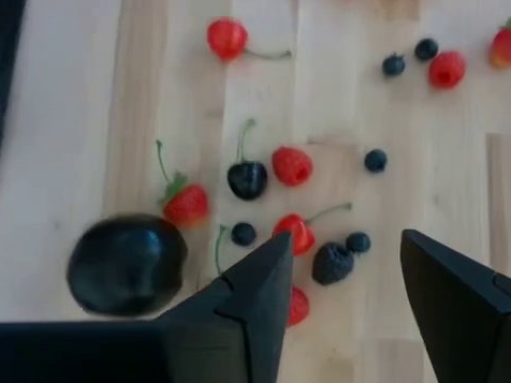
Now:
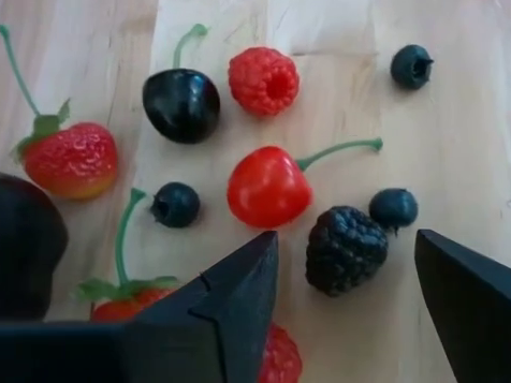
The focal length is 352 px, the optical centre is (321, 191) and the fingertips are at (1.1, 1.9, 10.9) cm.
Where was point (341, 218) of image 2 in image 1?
[331, 251]
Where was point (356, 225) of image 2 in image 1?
[339, 255]
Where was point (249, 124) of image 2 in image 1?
[282, 188]
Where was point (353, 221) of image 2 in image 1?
[337, 253]
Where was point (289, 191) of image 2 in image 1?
[303, 239]
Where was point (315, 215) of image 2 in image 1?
[317, 247]
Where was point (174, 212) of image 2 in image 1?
[244, 240]
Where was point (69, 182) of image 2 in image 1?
[188, 221]
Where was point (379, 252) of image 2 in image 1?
[349, 268]
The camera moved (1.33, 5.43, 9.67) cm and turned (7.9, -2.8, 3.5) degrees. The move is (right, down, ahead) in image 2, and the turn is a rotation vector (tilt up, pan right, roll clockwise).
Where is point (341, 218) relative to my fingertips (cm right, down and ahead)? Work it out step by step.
In image 1: (331, 251)
Lens distortion: small
With the camera's turn undone = (331, 251) rotated by (-7.9, 2.8, -3.5) degrees = (354, 301)
Shift in y = 301 − 218 = 83 px
Pixels from centre = 301 − 191 = 110 px
Depth = (focal length × move down − pixels from centre × move ahead) / shift = (352 × 5.43 − 110 × 9.67) / 83 = (1911.36 − 1063.7) / 83 = 847.66 / 83 = 10.2 cm
Right of the camera = (x − centre x) × depth / focal length = (341 − 321) × 10.2 / 352 = 0.6 cm
Down from the camera = (y − centre y) × depth / focal length = (218 − 191) × 10.2 / 352 = 0.8 cm
From the fingertips = (right, down, depth) − fingertips = (0.6, 0.8, 10.2) − (1.1, 1.9, 10.9) = (-0.5, -1.1, -0.7) cm
Is that point where the fingertips would close? maybe
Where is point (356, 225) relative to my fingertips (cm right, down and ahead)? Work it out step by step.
In image 1: (339, 255)
Lens distortion: small
With the camera's turn undone = (339, 255) rotated by (-7.9, 2.8, -3.5) degrees = (363, 305)
Shift in y = 305 − 225 = 80 px
Pixels from centre = 305 − 191 = 114 px
Depth = (focal length × move down − pixels from centre × move ahead) / shift = (352 × 5.43 − 114 × 9.67) / 80 = (1911.36 − 1102.38) / 80 = 808.98 / 80 = 10.1 cm
Right of the camera = (x − centre x) × depth / focal length = (356 − 321) × 10.1 / 352 = 1.0 cm
Down from the camera = (y − centre y) × depth / focal length = (225 − 191) × 10.1 / 352 = 1.0 cm
From the fingertips = (right, down, depth) − fingertips = (1.0, 1.0, 10.1) − (1.1, 1.9, 10.9) = (-0.1, -0.9, -0.8) cm
Is that point where the fingertips would close? maybe
